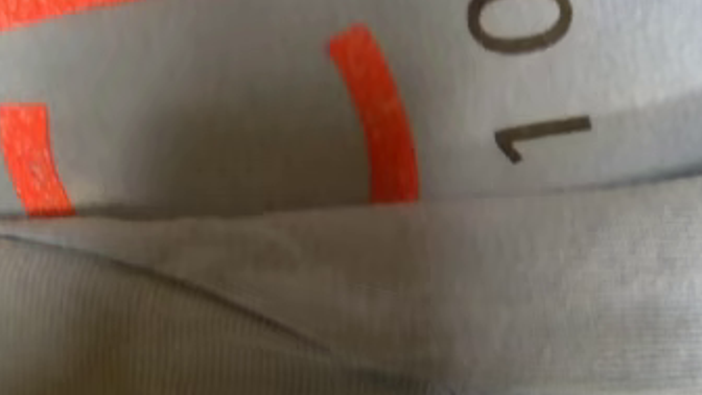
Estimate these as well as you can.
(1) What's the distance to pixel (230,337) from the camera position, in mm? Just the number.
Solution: 97
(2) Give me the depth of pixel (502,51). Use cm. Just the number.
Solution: 9.6
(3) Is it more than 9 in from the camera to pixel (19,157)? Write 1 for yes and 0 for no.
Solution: 0
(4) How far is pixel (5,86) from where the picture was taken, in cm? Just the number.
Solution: 9.5
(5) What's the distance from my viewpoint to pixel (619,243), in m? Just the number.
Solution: 0.095
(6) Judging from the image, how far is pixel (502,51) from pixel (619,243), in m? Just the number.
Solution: 0.031
